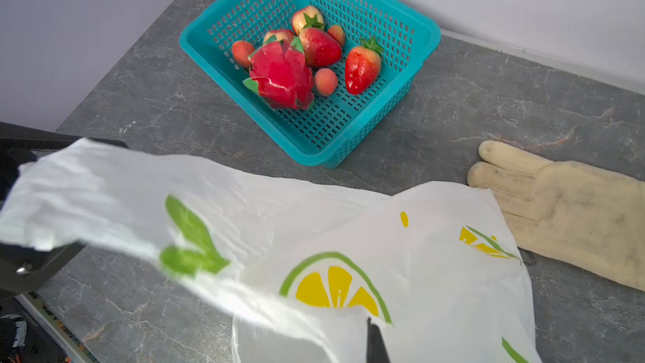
**Question:** In a mirror-image copy of this photo, is the fake fruits at pixel (298, 65) to the right or left of the beige glove at pixel (588, 223)?
**Answer:** right

**Question:** If the photo were cut vertically halfway between the fake fruits at pixel (298, 65) and the beige glove at pixel (588, 223), would the beige glove at pixel (588, 223) be on the left or right piece?
**Answer:** right

**Question:** If you scatter-plot the objects' pixel coordinates on matplotlib's default y-up axes without inverting them, which of the fake fruits at pixel (298, 65) or the beige glove at pixel (588, 223) is plotted higher?
**Answer:** the beige glove

